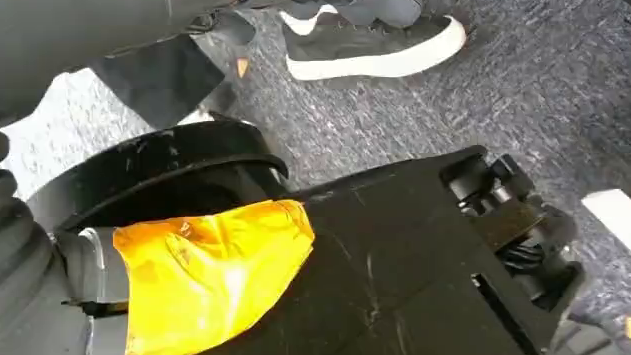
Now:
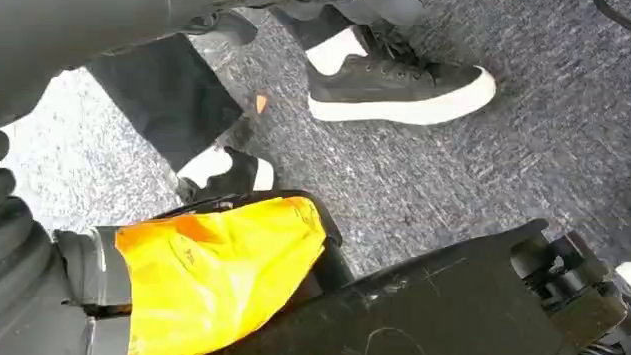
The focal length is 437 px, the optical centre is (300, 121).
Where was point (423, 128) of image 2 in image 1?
[399, 80]
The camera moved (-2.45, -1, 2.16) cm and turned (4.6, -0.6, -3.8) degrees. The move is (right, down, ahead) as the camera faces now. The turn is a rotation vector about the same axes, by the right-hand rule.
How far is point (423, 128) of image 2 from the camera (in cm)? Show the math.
Same point in image 1: (399, 80)
Lens distortion: small
With the camera's turn undone = (399, 80) rotated by (-4.6, 0.6, 3.8) degrees = (405, 122)
Parallax in x = 405 − 423 = -18 px
Pixels from centre = 405 − 300 = 105 px
Depth = (focal length × move right − pixels from centre × move ahead) / parallax = (437 × (-2.45) − 105 × 2.16) / (-18) = (-1070.65 − 226.8) / (-18) = -1297.45 / (-18) = 72.1 cm
